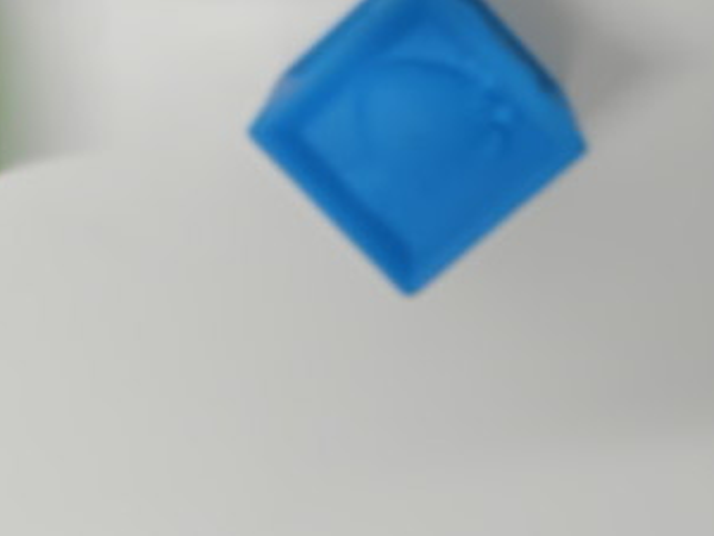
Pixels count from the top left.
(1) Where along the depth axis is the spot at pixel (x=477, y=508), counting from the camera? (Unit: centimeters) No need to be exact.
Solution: 35cm
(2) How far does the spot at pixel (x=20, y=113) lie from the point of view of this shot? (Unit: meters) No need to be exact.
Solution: 0.32m
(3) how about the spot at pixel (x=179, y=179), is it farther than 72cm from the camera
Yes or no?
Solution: no
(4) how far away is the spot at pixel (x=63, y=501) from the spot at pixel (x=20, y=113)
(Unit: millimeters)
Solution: 115mm
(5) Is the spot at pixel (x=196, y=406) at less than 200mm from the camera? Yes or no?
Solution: no
